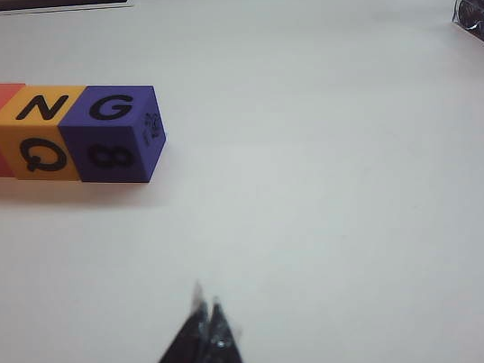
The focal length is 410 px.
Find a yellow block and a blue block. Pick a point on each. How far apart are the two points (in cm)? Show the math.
Yellow block: at (23, 129), depth ≈ 27.4 cm
Blue block: at (112, 129), depth ≈ 26.6 cm
Difference across the image ≈ 6.1 cm
Depth difference = 27.4 − 26.6 = 0.8 cm
Straight-line distance = √(difference across the image² + depth difference²) = √(6.1² + 0.8²) = 6.2 cm
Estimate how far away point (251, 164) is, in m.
0.304
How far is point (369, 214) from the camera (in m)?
0.260
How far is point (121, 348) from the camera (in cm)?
20.2
